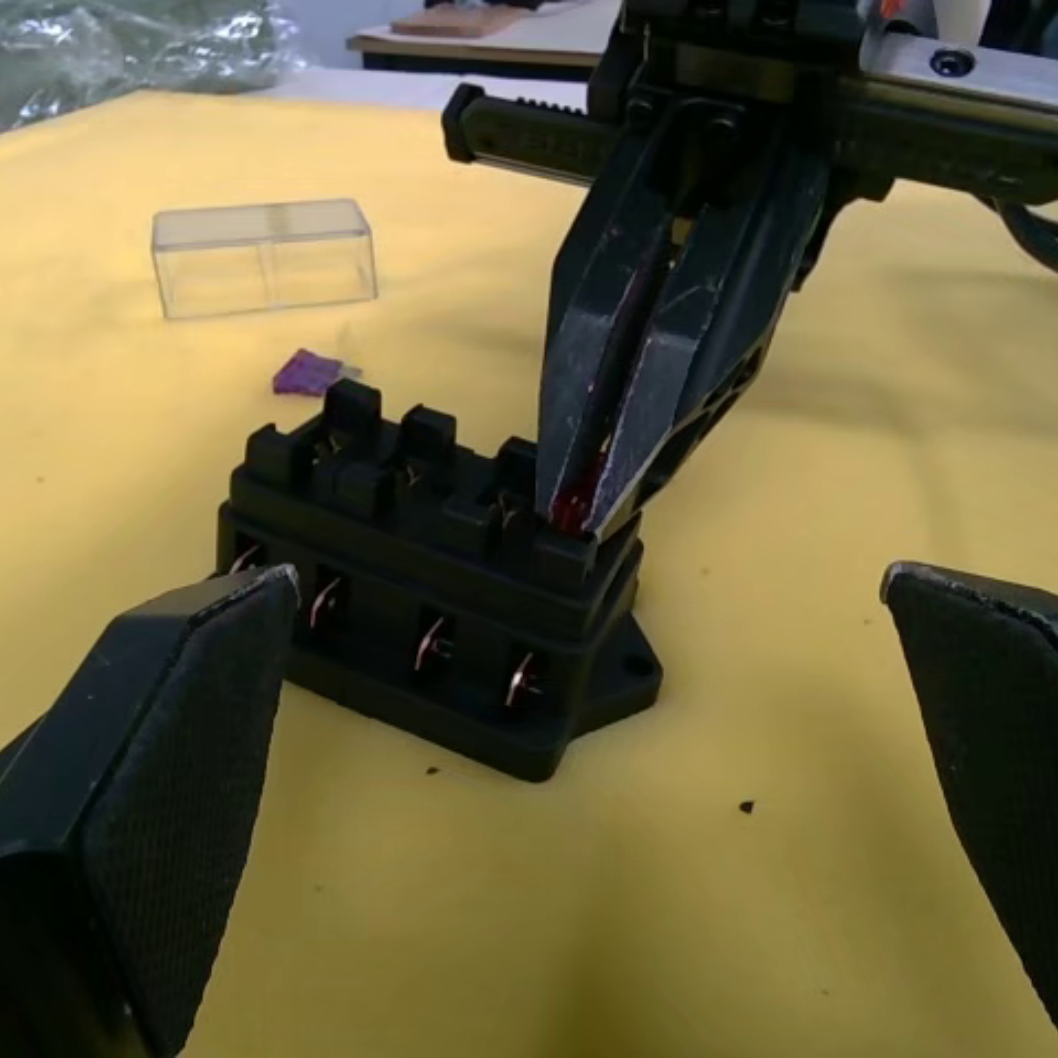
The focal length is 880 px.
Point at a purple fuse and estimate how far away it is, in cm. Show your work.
Pixel: (307, 373)
Opposite edges: (279, 370), (358, 375)
Apparent size = sqrt((358 - 279)^2 + (375 - 370)^2) = 79 px
Real size ≈ 2.0 cm
Distance = focal length * real size / apparent size = 880 * 2.0 / 79 = 22.3 cm
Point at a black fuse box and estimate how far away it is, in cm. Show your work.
Pixel: (470, 627)
Opposite edges: (232, 488), (659, 667)
Apparent size = sqrt((659 - 232)^2 + (667 - 488)^2) = 463 px
Real size ≈ 7.2 cm
Distance = focal length * real size / apparent size = 880 * 7.2 / 463 = 13.7 cm
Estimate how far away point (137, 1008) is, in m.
0.064
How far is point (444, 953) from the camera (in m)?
0.103
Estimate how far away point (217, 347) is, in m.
0.249
